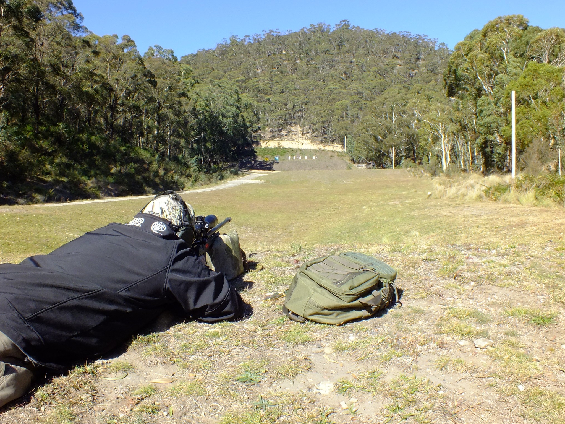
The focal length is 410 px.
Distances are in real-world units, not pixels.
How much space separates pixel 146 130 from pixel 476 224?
3492 centimetres

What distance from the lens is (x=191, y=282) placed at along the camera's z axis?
2.96 metres

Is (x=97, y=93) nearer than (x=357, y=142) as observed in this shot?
Yes

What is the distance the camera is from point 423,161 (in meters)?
52.8

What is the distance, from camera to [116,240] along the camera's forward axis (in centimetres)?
292

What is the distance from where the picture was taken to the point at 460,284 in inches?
170

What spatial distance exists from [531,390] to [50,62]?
30661 mm

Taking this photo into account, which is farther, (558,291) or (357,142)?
(357,142)

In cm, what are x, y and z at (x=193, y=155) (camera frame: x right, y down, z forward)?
(-978, -619, 4495)

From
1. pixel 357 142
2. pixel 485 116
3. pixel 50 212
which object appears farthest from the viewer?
pixel 357 142

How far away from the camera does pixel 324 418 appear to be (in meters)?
2.25

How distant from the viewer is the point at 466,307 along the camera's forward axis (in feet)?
12.2

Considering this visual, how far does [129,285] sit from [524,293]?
11.6 ft

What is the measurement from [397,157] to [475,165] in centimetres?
2718

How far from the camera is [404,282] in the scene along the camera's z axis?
4435 mm

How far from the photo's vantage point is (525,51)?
31881 mm

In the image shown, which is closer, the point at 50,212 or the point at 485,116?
the point at 50,212

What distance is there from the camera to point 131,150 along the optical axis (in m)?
32.3

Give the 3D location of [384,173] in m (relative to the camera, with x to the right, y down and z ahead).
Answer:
(11.57, -4.45, 47.39)

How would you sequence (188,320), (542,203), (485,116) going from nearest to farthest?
(188,320) < (542,203) < (485,116)

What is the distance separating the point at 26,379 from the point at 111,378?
18.6 inches

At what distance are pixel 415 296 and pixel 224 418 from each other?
2430mm

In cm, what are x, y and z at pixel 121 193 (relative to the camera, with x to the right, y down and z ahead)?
(-1071, -121, 2699)
